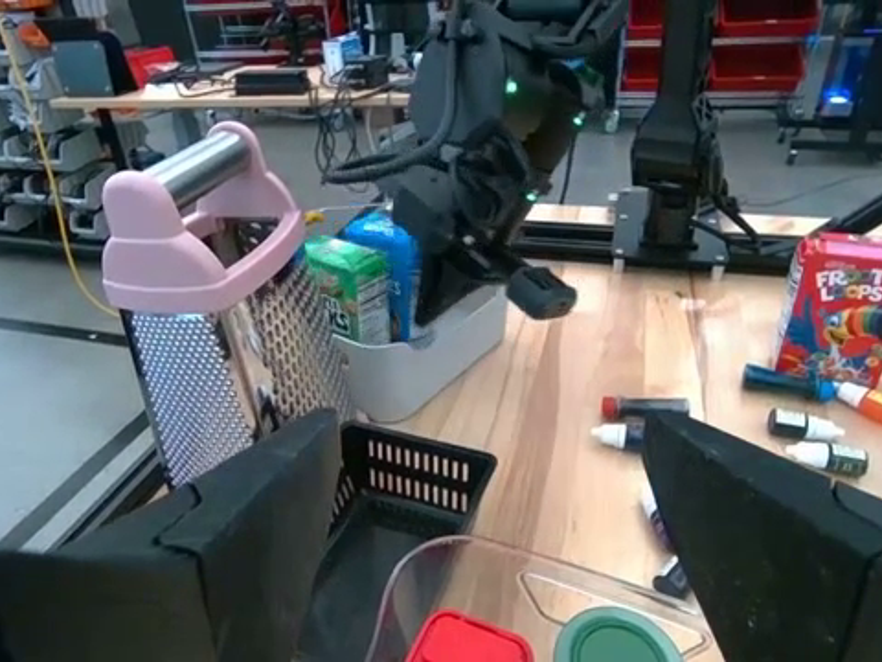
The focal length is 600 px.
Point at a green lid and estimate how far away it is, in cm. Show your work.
Pixel: (610, 635)
Edges: (561, 634), (664, 634)
Span in pixels = 664 - 561 = 103 px
Physical span ≈ 3.8 cm
Distance = focal length · physical span / span in pixels = 600 · 3.8 / 103 = 22.1 cm
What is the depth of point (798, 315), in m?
0.468
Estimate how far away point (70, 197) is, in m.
2.614
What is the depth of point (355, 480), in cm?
41.8
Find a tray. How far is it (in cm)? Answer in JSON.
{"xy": [410, 488], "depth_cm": 40.8}
